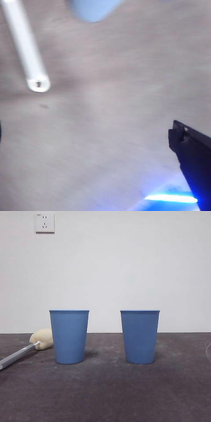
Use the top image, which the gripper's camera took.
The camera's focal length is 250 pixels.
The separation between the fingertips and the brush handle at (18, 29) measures 21 cm.
